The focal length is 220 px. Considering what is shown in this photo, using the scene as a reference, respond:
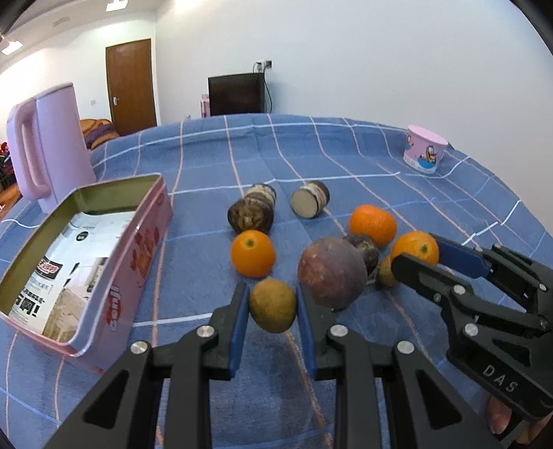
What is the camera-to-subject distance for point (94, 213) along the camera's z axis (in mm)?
229

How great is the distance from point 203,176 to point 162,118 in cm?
420.9

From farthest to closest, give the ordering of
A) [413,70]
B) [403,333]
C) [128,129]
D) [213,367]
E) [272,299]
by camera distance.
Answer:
[128,129] → [413,70] → [403,333] → [272,299] → [213,367]

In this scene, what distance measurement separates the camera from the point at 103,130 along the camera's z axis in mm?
2312

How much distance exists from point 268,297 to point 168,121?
416.3cm

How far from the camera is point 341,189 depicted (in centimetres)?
29.5

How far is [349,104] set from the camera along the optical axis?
3.746 feet

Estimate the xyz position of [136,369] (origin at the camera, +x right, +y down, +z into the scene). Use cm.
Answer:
(-4.6, 4.7, 5.0)

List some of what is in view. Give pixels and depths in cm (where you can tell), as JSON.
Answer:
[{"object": "pink tin", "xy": [96, 275]}, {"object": "small yellow-green fruit", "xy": [273, 304], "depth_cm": 10.4}]

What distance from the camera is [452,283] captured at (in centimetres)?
8.6

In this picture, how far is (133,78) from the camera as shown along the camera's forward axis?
271.8cm

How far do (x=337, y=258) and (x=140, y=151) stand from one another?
41.0 centimetres

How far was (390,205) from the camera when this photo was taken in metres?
0.265

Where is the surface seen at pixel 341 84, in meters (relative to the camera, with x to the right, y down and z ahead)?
(0.395, -0.847, 1.103)

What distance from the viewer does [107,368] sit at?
0.275 ft

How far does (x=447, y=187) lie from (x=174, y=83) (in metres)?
3.614

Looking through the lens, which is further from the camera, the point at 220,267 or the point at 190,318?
the point at 220,267

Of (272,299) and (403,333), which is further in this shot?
(403,333)
